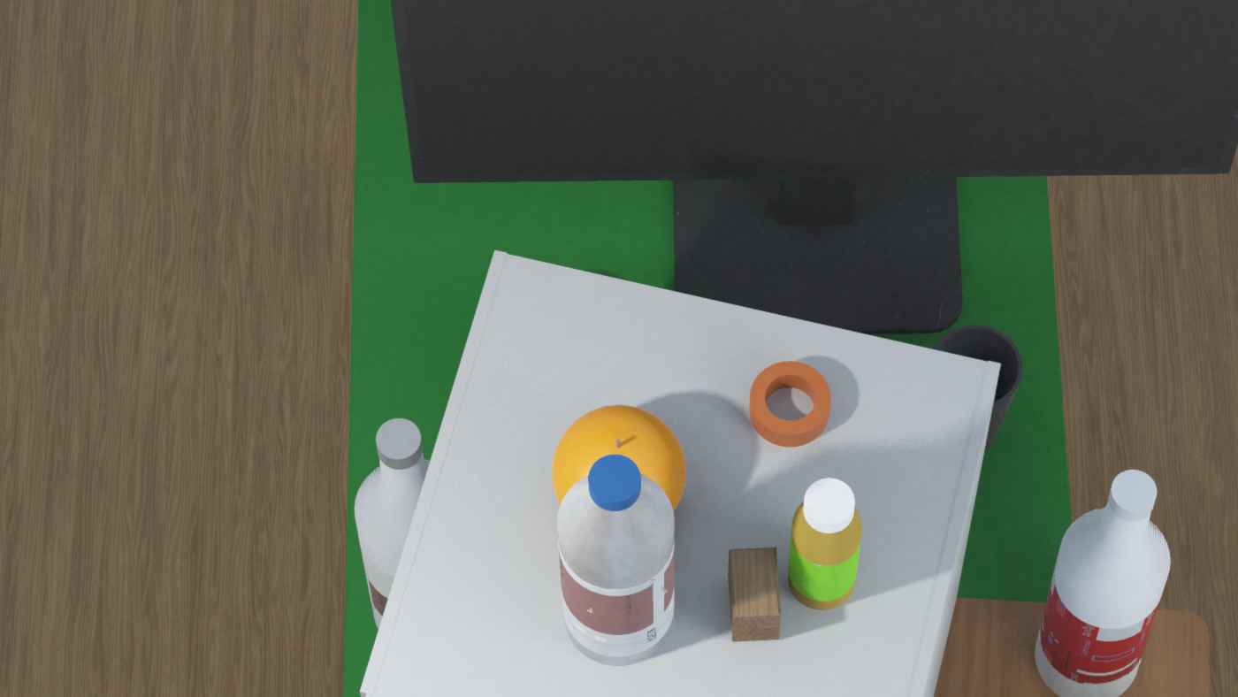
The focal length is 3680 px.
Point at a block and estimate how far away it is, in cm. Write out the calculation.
Pixel: (753, 594)
Edge pixels: (751, 549), (757, 640)
Size in the image = sqrt((757 - 751)^2 + (640 - 549)^2) = 91 px
Actual size: about 5.7 cm
Distance = focal length * actual size / size in the image = 3680 * 5.7 / 91 = 230.5 cm
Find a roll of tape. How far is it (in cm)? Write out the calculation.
Pixel: (793, 379)
Edge pixels: (790, 361), (790, 447)
Size in the image = 447 - 361 = 86 px
Actual size: about 5.6 cm
Distance = focal length * actual size / size in the image = 3680 * 5.6 / 86 = 239.6 cm
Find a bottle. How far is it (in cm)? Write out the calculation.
Pixel: (1104, 594)
Edge pixels: (1054, 571), (1159, 599)
Size in the image = sqrt((1159 - 1054)^2 + (599 - 571)^2) = 109 px
Actual size: about 7.4 cm
Distance = focal length * actual size / size in the image = 3680 * 7.4 / 109 = 249.8 cm
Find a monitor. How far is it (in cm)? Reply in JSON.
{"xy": [817, 122], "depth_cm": 267.7}
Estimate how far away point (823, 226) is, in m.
2.841
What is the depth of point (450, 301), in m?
2.828
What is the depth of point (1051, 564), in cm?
272.7
